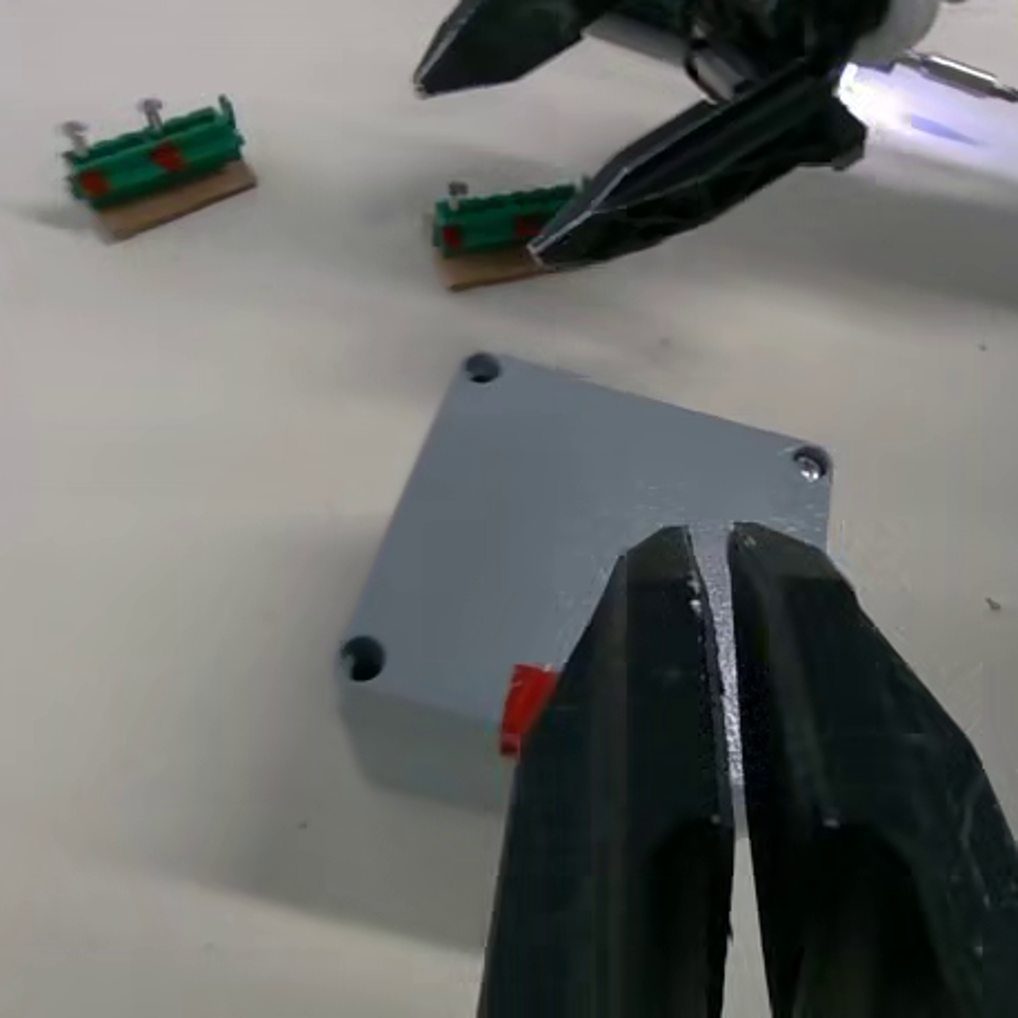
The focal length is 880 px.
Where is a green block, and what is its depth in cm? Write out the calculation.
Location: (125, 167)
Edges: (69, 187), (236, 127)
Span in pixels = √((236 - 69)² + (187 - 127)²) = 177 px
Actual span ≈ 4.7 cm
Depth = focal length · actual span / span in pixels = 880 · 4.7 / 177 = 23.4 cm
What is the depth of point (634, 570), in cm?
8.1
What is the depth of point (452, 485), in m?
0.156
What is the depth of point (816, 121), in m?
0.206
